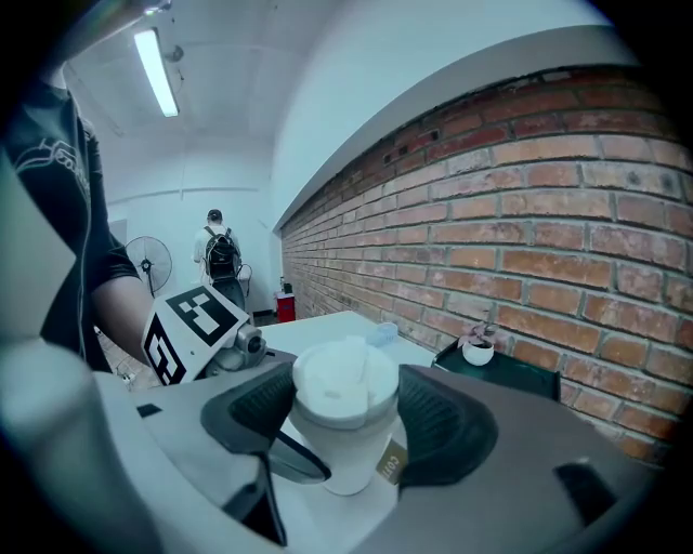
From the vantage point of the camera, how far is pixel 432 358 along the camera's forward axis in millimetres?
390

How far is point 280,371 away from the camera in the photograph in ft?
0.26

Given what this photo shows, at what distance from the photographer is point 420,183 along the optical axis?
1.328ft

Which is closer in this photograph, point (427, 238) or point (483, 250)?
point (483, 250)

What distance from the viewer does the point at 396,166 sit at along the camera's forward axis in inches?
18.27

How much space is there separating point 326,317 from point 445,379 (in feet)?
2.10

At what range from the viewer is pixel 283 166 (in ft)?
4.50

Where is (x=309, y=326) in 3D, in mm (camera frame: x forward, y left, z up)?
(599, 140, -170)

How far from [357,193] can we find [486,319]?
0.66m

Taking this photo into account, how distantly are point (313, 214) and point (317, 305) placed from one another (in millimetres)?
679

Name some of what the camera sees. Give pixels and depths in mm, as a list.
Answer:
- lid (345, 379): 88 mm

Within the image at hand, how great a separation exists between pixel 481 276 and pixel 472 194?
0.19 m

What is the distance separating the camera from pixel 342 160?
0.59 metres

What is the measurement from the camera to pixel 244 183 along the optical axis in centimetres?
207.0

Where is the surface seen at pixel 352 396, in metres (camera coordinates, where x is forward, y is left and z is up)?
(0.078, -0.004, -0.063)

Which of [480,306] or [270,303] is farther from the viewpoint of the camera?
[270,303]

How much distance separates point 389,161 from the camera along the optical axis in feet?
1.59

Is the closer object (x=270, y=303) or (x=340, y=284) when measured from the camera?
(x=340, y=284)
